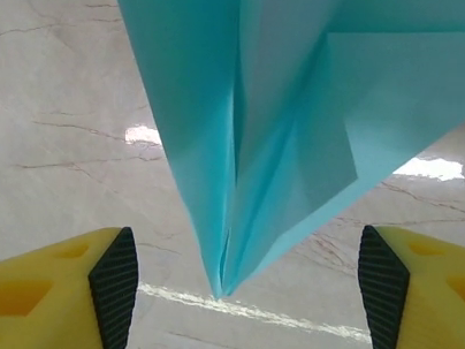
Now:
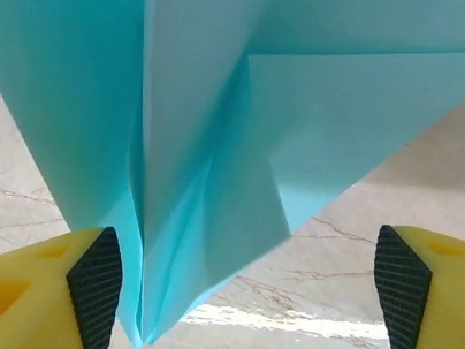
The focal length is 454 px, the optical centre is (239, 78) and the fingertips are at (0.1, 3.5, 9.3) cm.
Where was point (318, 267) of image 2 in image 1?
[359, 215]
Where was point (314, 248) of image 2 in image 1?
[359, 197]
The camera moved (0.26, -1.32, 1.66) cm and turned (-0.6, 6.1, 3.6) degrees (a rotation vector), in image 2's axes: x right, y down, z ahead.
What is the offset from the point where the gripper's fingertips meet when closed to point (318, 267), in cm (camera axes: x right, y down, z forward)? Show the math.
Same point in image 1: (359, 215)
Lens distortion: small
Corrected for the turn = (359, 215) rotated by (0.6, -6.1, -3.6) degrees = (316, 201)
Disparity in y = 201 - 267 = -66 px
Pixels from centre = 201 - 78 = 123 px
Depth = (focal length · move down - pixels from centre · move ahead) / disparity = (454 · (-1.32) - 123 · 1.66) / (-66) = (-599.28 - 204.18) / (-66) = -803.46 / (-66) = 12.2 cm
Right of the camera = (x - centre x) · depth / focal length = (318 - 239) · 12.2 / 454 = 2.1 cm
Down from the camera = (y - centre y) · depth / focal length = (267 - 78) · 12.2 / 454 = 5.1 cm
From the fingertips = (right, down, depth) - fingertips = (2.1, 5.1, 12.2) - (0.1, 3.5, 9.3) = (2.0, 1.6, 2.9) cm
Would closing now pinch that exact spot? no
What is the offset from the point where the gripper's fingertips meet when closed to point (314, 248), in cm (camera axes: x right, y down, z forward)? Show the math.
Same point in image 1: (359, 197)
Lens distortion: small
Corrected for the turn = (359, 197) rotated by (0.6, -6.1, -3.6) degrees = (315, 183)
Disparity in y = 183 - 248 = -65 px
Pixels from centre = 183 - 78 = 105 px
Depth = (focal length · move down - pixels from centre · move ahead) / disparity = (454 · (-1.32) - 105 · 1.66) / (-65) = (-599.28 - 174.3) / (-65) = -773.58 / (-65) = 11.9 cm
Right of the camera = (x - centre x) · depth / focal length = (314 - 239) · 11.9 / 454 = 2.0 cm
Down from the camera = (y - centre y) · depth / focal length = (248 - 78) · 11.9 / 454 = 4.5 cm
From the fingertips = (right, down, depth) - fingertips = (2.0, 4.5, 11.9) - (0.1, 3.5, 9.3) = (1.9, 1.0, 2.6) cm
Would closing now pinch that exact spot? no
